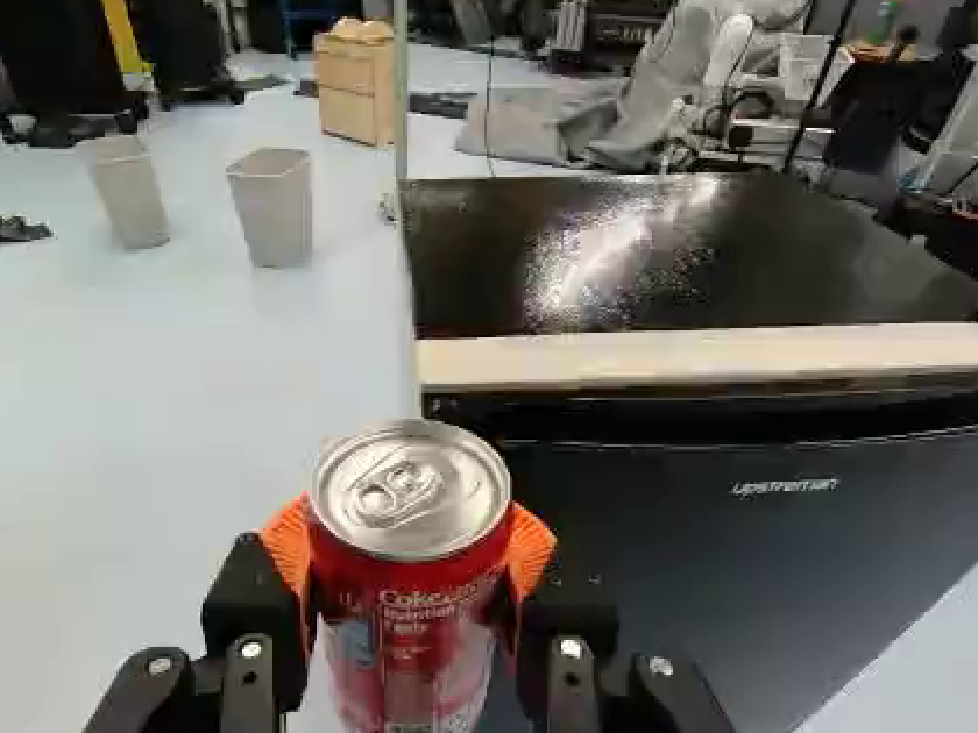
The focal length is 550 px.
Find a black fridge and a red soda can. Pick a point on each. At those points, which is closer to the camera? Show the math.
Black fridge: pixel (774, 520), depth ~ 38.3 cm
Red soda can: pixel (397, 624), depth ~ 15.7 cm
Compare the depths: 15.7 < 38.3
Answer: red soda can
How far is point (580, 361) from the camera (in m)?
0.369
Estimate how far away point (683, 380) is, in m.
0.355
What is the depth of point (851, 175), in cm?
260.8
